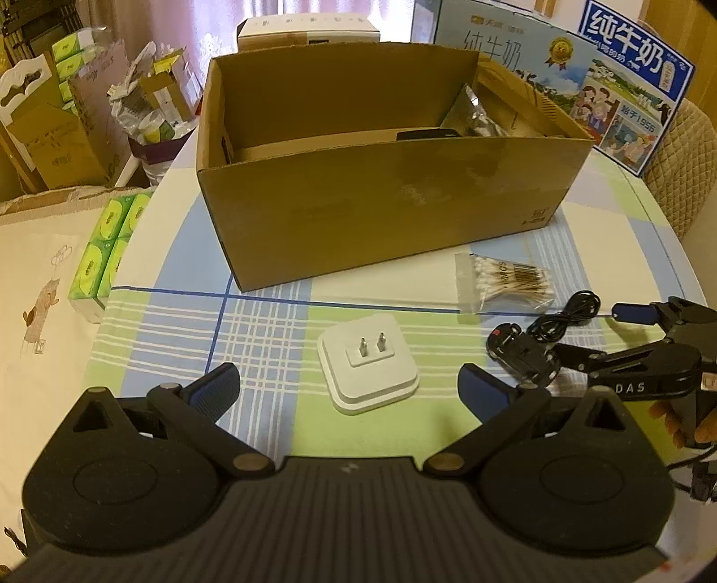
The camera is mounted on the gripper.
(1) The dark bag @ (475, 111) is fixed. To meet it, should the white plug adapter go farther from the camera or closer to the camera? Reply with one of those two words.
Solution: farther
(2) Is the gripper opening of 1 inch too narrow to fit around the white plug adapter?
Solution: yes
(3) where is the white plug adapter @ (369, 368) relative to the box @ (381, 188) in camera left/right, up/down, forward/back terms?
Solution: left: 0.3 inches, down: 4.7 inches, forward: 0.1 inches
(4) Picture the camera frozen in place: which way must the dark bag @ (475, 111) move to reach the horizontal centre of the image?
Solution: left
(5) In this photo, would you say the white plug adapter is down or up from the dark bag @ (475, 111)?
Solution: down
